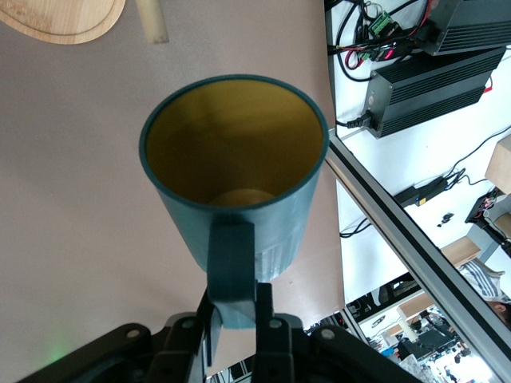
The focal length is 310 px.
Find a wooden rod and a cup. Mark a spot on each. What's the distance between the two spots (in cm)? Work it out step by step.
Wooden rod: pixel (152, 19), depth ≈ 34.9 cm
Cup: pixel (235, 159), depth ≈ 17.8 cm
Gap across the image ≈ 20.9 cm
Depth gap = 34.9 − 17.8 = 17.1 cm
Total distance = √(gap across the image² + depth gap²) = √(20.9² + 17.1²) = 27.0 cm
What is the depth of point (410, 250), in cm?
43.5
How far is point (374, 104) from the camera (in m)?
0.57
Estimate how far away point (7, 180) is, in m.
0.42
